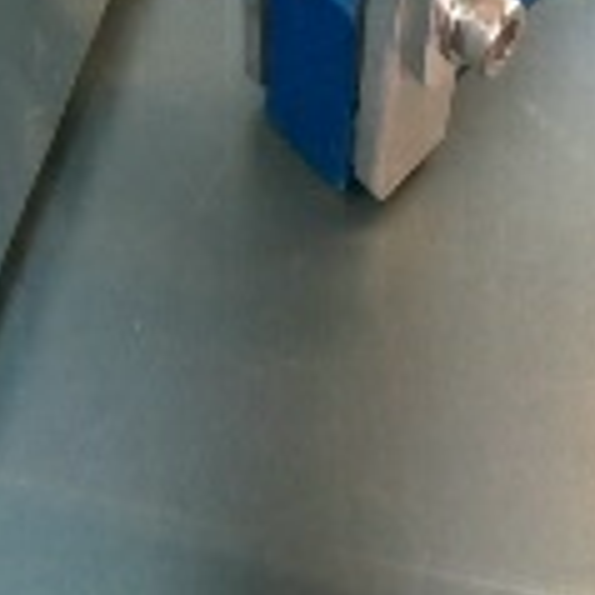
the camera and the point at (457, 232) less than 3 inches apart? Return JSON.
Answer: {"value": false}
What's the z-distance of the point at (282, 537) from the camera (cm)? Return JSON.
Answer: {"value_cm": 11.8}
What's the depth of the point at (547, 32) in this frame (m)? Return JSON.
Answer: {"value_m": 0.170}
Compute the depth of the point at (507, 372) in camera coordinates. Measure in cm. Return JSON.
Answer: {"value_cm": 13.2}
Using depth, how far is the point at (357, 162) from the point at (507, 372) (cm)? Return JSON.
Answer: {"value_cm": 3.8}
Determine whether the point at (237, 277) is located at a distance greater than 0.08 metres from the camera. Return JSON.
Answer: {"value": true}
